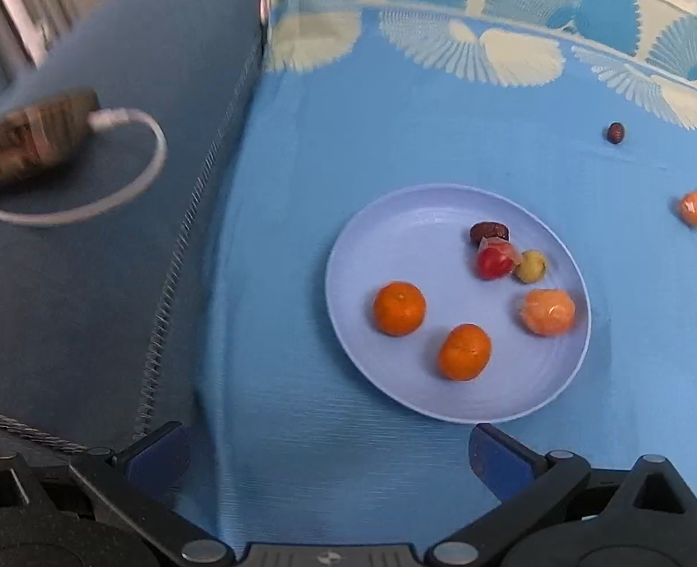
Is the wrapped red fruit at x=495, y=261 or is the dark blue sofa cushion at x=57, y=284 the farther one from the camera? Farther: the wrapped red fruit
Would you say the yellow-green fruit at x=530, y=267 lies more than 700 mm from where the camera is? no
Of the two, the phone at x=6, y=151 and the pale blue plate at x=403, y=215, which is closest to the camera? That's the phone.
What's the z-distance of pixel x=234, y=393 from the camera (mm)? About 268 mm from the camera.
